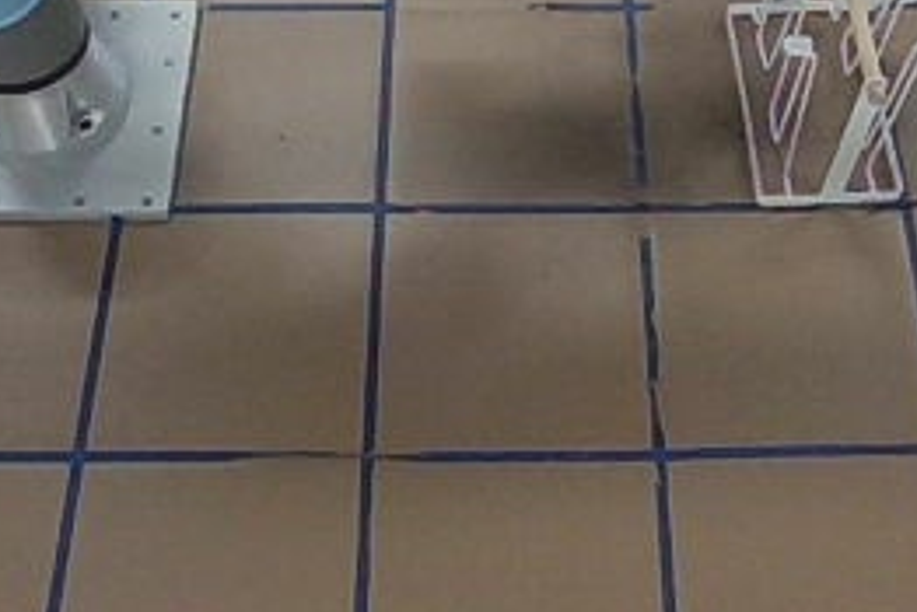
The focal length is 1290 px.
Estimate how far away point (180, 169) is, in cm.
119.5
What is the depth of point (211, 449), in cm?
106.6
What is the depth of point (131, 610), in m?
1.003
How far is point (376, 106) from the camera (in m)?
1.236
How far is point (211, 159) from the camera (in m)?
1.215
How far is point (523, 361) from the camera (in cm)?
110.8
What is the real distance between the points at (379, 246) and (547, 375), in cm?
19.5
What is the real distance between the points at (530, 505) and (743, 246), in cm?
31.0
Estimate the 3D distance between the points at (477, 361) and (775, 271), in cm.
27.8
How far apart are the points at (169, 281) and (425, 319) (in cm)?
23.2
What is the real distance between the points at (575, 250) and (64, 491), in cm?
47.8
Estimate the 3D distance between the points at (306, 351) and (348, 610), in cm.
22.8
